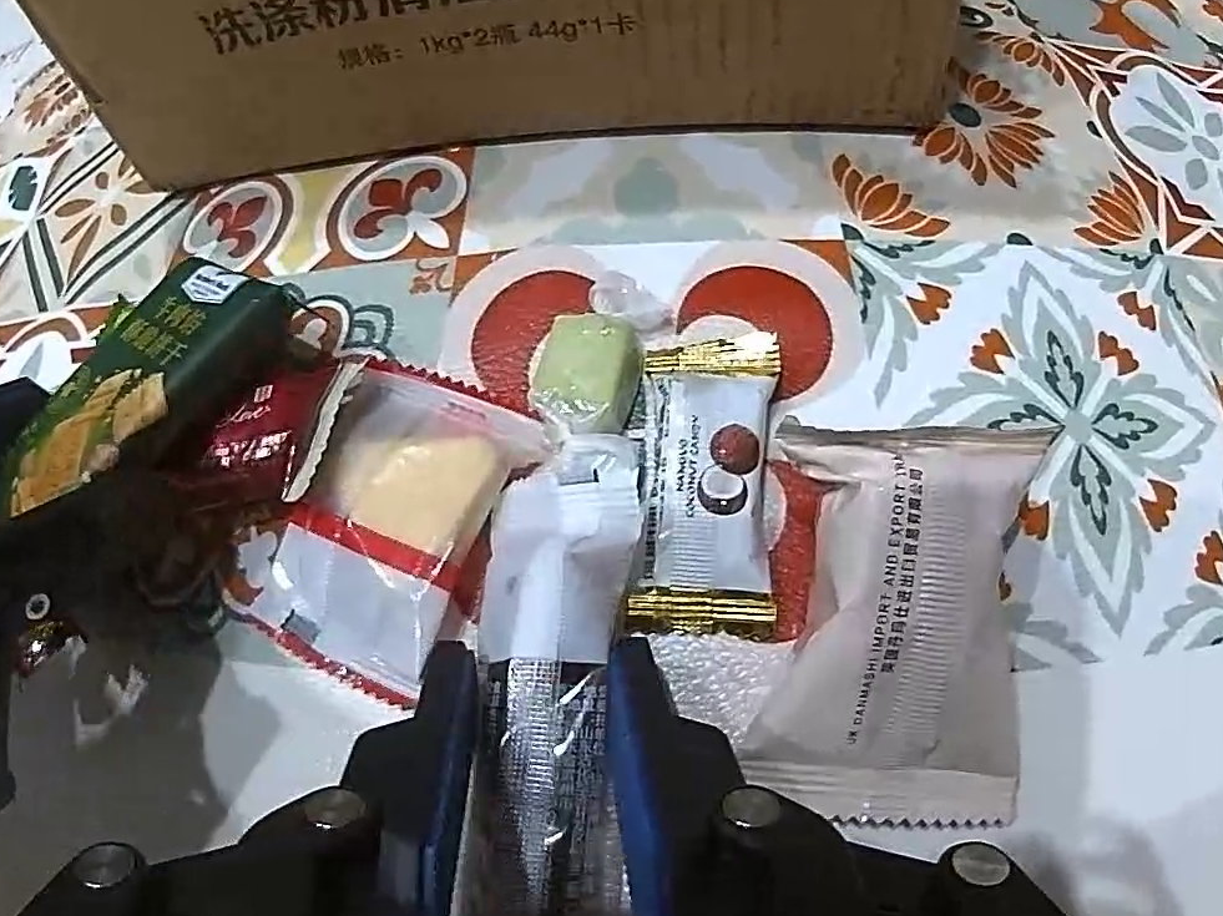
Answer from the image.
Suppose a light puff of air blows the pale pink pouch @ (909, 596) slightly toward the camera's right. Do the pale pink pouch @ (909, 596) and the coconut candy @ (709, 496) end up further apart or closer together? further apart
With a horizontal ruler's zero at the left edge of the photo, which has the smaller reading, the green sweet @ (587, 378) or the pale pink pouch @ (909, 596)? the green sweet
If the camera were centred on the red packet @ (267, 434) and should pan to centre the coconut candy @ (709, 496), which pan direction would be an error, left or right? left
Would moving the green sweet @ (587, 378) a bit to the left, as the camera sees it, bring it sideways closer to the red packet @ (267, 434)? yes
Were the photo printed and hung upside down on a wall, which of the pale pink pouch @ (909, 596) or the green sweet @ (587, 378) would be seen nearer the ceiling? the pale pink pouch
